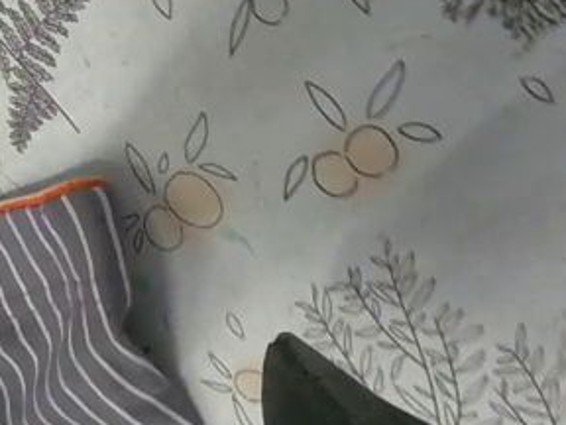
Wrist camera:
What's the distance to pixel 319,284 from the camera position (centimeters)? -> 17.0cm
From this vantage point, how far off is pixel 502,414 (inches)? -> 6.7in
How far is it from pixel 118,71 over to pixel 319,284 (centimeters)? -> 5.7cm
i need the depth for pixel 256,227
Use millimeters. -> 170mm
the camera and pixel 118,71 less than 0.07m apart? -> no
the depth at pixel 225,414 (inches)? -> 7.4in
